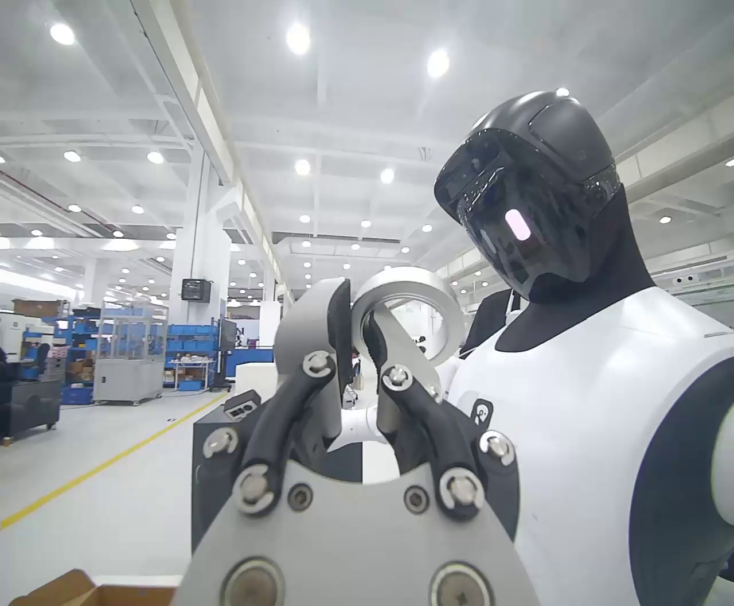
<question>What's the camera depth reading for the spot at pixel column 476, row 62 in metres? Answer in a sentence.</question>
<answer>The spot at pixel column 476, row 62 appears at a camera distance of 3.99 meters.</answer>
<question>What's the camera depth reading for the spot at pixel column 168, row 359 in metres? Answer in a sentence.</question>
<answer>The spot at pixel column 168, row 359 appears at a camera distance of 6.16 meters.</answer>
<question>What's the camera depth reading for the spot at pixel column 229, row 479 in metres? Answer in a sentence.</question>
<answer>The spot at pixel column 229, row 479 appears at a camera distance of 0.07 meters.</answer>
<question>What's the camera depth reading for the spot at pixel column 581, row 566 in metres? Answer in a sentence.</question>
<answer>The spot at pixel column 581, row 566 appears at a camera distance of 0.18 meters.</answer>
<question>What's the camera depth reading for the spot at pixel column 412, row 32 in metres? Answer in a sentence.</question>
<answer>The spot at pixel column 412, row 32 appears at a camera distance of 3.68 meters.</answer>
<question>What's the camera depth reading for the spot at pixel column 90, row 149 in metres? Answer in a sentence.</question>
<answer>The spot at pixel column 90, row 149 appears at a camera distance of 5.13 meters.</answer>
